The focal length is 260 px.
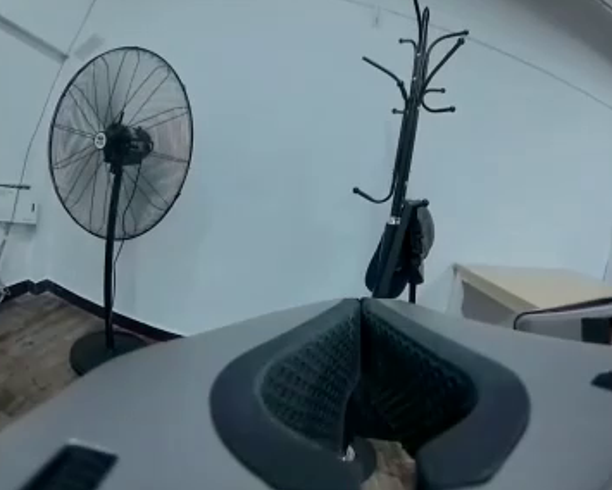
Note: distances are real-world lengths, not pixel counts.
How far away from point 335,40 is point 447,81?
751 mm

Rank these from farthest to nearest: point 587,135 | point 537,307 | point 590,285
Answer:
point 587,135
point 590,285
point 537,307

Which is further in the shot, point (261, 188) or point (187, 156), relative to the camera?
point (261, 188)

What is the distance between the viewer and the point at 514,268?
141.8 cm

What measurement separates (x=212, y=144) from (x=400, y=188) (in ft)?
3.47

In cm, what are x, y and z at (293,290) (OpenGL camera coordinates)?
(-6.8, -25.4, -151.0)

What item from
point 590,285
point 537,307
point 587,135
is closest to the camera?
point 537,307

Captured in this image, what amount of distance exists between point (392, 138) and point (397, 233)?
0.80m

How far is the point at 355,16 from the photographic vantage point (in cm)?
115.6

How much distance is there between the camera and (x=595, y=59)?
1.06 m

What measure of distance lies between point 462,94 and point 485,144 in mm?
359

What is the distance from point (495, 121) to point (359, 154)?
97.0 cm

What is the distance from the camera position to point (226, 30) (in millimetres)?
1204

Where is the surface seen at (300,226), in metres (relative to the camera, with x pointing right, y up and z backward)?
(-0.029, 0.096, -1.434)

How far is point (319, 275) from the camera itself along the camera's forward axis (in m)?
1.49

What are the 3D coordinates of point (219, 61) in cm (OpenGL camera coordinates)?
(-54.1, 99.9, -124.8)

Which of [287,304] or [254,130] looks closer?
[254,130]

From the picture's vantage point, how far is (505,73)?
1183mm

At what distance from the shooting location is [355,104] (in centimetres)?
128.3

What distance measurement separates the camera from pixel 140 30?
120.4 cm

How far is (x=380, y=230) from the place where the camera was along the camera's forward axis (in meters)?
1.43

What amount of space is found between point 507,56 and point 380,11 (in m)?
1.00

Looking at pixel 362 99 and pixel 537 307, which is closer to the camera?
pixel 537 307
